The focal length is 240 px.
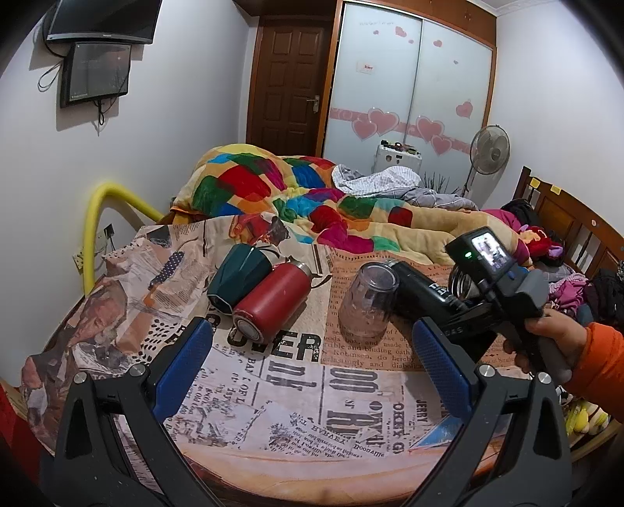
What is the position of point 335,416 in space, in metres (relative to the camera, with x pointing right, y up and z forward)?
(0.026, -0.179, 0.215)

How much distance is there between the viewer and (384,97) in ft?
5.604

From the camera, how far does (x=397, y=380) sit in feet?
0.833

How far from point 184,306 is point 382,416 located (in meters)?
0.422

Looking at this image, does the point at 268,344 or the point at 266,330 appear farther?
the point at 268,344

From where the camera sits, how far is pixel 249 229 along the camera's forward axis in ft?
1.854

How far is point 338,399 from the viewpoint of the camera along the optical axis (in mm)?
233

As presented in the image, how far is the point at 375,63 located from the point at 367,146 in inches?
31.48

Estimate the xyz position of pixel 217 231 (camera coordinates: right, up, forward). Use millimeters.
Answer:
(-253, 54, 603)

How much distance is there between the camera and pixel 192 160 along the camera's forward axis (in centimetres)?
173.3

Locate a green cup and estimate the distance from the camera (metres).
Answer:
(240, 276), 0.302 metres

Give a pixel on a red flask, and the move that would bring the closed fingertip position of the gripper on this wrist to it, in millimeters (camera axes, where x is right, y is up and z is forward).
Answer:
[273,302], offset (-47, -27, 152)

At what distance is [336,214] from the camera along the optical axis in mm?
722

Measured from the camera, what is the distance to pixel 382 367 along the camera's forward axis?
0.270m

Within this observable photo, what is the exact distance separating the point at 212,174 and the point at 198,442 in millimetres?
745

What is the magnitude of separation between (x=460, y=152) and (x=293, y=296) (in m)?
2.317

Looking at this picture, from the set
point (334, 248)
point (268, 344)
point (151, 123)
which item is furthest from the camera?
point (151, 123)

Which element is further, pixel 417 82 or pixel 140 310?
pixel 417 82

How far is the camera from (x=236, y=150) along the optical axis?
0.893m

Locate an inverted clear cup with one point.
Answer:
(368, 302)
